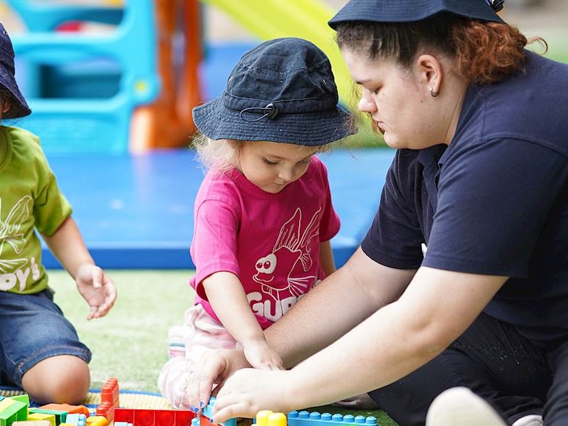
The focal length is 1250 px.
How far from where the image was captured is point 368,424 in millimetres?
2353

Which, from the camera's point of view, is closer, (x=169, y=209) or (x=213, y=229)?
(x=213, y=229)

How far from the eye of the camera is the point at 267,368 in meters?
2.30

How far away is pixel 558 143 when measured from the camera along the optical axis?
1.96 m

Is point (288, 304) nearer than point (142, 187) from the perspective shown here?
Yes

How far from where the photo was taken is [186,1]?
5689 millimetres

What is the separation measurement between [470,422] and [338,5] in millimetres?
7541

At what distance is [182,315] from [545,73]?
4.71ft

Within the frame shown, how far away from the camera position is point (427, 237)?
2.34 meters

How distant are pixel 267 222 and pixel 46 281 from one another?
1.95 ft

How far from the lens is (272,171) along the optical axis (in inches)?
95.8

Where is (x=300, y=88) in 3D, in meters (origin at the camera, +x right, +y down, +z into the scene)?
(0.03, -0.23, 2.37)

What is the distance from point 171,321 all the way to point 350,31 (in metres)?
1.32

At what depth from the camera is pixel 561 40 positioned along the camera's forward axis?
7508 mm

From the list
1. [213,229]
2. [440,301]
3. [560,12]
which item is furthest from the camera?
[560,12]

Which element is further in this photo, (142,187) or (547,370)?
(142,187)

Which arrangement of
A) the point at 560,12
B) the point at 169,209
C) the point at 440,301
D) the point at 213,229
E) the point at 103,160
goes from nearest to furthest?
the point at 440,301 → the point at 213,229 → the point at 169,209 → the point at 103,160 → the point at 560,12

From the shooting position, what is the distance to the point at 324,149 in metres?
2.41

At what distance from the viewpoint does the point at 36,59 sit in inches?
203

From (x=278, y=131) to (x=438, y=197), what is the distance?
1.51ft

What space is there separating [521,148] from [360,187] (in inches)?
89.8

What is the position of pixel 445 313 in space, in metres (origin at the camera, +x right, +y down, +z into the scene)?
(0.25, 0.15, 1.91)

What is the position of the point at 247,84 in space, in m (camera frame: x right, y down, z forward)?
(-0.07, -0.24, 2.38)
